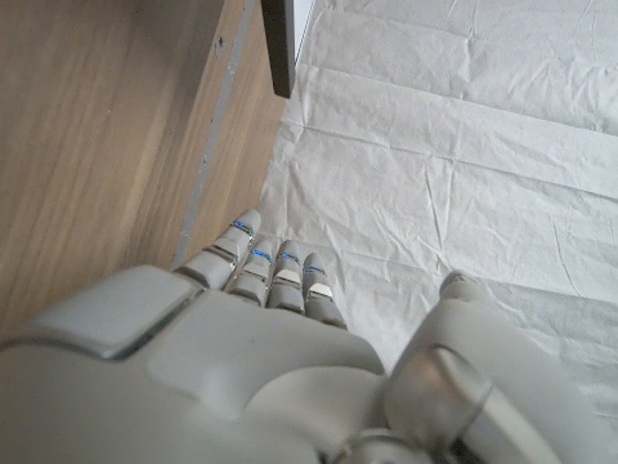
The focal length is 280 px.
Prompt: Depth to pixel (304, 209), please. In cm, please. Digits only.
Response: 52

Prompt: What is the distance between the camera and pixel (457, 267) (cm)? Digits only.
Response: 51

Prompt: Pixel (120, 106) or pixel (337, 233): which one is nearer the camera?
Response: pixel (120, 106)

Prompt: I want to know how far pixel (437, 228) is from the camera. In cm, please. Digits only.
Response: 51

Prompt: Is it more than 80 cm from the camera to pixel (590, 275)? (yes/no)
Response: no

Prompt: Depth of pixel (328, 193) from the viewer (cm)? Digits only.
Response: 52

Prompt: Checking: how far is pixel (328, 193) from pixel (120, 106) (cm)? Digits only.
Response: 39

